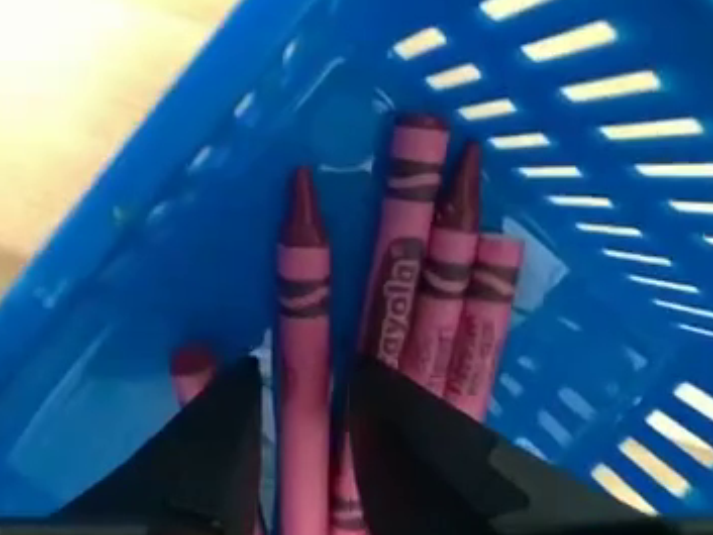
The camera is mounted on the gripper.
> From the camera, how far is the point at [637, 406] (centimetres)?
Roughly 13.1 centimetres.
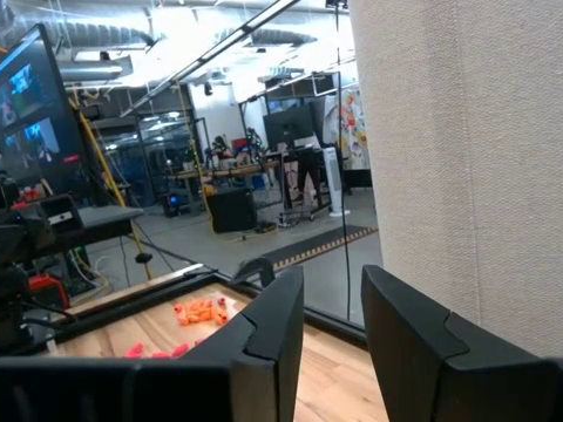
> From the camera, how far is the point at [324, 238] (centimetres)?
Roughly 377.2 centimetres.
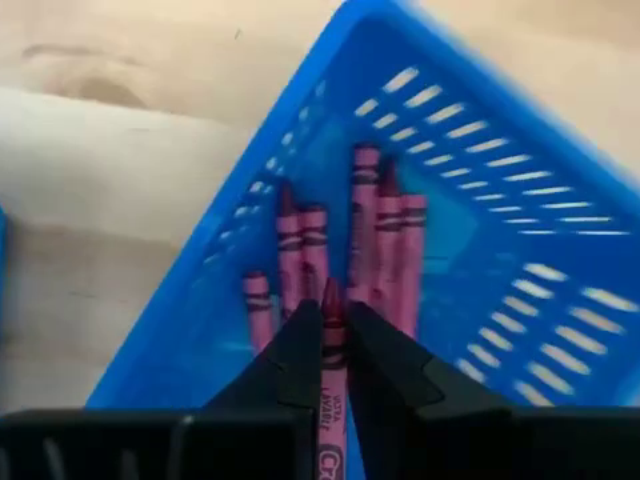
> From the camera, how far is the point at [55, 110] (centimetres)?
Roughly 13.5 centimetres.
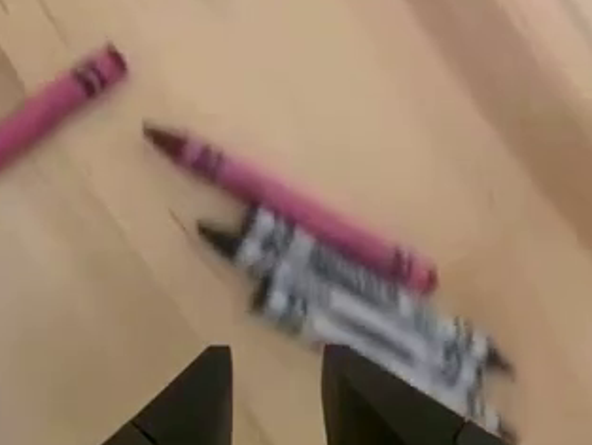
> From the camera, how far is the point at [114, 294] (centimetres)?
Roughly 15.7 centimetres.
